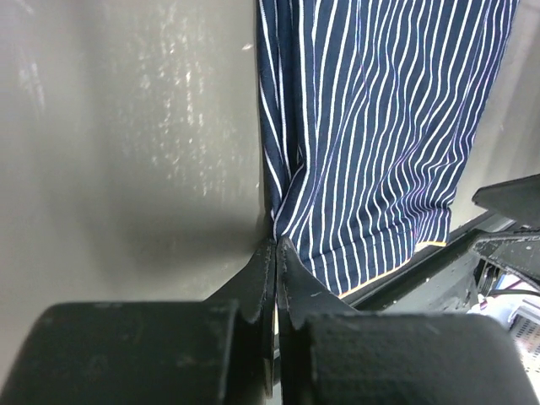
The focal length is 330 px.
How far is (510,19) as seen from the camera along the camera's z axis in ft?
0.715

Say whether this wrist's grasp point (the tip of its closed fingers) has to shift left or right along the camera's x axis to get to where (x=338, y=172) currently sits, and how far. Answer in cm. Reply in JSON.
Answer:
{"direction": "right", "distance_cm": 3.0}

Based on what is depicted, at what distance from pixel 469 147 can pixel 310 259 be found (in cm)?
15.5

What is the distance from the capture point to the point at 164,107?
0.101 metres

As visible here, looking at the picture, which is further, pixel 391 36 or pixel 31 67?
pixel 391 36

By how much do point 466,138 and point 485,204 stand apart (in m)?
0.049

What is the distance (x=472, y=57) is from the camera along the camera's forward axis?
0.668 feet

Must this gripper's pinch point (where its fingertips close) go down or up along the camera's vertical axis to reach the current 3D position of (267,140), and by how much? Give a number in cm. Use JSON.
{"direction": "up", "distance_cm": 4.3}

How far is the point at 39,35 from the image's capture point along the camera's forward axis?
0.250 ft

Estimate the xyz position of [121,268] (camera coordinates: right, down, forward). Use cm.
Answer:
(-5.1, 2.2, 11.0)

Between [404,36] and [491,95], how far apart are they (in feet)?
0.457

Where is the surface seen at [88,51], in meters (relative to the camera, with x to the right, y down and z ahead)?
(-0.048, -0.039, 0.083)

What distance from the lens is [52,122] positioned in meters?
0.084

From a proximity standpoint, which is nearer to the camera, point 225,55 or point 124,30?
point 124,30

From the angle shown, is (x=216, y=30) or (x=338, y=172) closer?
(x=216, y=30)

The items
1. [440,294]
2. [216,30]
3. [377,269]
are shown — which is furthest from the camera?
[440,294]

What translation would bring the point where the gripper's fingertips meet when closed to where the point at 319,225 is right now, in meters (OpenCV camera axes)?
(0.021, -0.008, 0.012)

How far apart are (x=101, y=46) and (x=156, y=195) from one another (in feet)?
0.149

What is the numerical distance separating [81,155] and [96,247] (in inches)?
1.17

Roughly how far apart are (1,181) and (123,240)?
3.6 cm

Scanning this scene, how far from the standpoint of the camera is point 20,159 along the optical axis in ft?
0.270

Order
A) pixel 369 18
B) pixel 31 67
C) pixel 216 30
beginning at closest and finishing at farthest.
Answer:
pixel 31 67, pixel 216 30, pixel 369 18

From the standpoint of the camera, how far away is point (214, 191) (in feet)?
0.403

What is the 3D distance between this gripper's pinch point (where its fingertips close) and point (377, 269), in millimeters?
81

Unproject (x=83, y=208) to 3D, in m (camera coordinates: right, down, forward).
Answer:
(-0.056, 0.002, 0.096)

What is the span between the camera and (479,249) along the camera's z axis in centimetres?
19.8

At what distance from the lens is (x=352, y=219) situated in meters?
0.177
